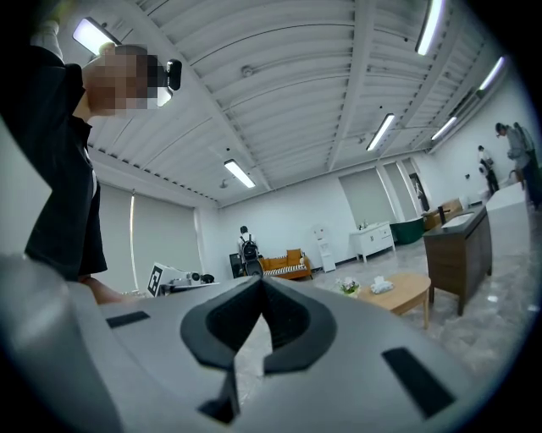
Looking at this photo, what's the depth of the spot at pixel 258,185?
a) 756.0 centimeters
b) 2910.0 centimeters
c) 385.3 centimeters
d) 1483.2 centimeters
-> c) 385.3 centimeters
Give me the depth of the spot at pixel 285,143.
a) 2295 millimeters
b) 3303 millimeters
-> a) 2295 millimeters
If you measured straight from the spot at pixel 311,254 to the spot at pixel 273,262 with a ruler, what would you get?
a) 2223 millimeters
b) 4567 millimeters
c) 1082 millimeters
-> c) 1082 millimeters
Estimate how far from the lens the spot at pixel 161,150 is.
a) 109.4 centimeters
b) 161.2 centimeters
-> b) 161.2 centimeters
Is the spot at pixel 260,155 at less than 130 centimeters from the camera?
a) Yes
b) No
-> b) No
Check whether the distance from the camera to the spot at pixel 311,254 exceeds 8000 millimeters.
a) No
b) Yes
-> a) No
